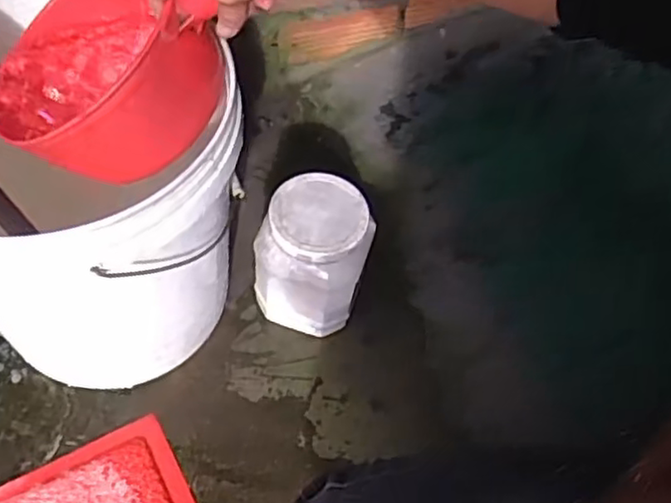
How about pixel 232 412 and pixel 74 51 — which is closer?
pixel 74 51

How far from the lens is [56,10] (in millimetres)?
576

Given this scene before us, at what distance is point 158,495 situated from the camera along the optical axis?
68.0cm

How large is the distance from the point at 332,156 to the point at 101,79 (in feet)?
1.401

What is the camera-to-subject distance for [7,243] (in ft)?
1.448

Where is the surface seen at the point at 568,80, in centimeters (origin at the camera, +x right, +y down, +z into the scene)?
(32.1, -23.5, 92.5)

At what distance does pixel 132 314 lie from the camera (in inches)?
24.17

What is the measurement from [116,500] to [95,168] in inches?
14.06

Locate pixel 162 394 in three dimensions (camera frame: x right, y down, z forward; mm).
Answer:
(-194, 161, 739)

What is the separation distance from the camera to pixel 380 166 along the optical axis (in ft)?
3.048

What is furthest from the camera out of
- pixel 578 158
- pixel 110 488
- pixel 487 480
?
pixel 578 158

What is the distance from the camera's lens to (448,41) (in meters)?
0.999

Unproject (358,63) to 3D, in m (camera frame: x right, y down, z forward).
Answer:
(0.034, -0.285, 1.005)

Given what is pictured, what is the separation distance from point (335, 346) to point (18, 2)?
0.494 m

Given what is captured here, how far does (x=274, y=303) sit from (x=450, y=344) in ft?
0.709

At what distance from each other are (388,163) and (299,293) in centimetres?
29.1

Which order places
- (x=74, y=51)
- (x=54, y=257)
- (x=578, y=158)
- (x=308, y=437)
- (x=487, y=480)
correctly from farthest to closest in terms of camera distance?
(x=578, y=158)
(x=308, y=437)
(x=74, y=51)
(x=54, y=257)
(x=487, y=480)

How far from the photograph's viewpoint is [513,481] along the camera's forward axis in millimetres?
372

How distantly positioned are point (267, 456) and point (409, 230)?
34.2 cm

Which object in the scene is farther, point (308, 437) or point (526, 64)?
point (526, 64)

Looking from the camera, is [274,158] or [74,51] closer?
[74,51]

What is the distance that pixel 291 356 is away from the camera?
2.600 ft

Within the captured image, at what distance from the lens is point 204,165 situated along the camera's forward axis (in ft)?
1.638
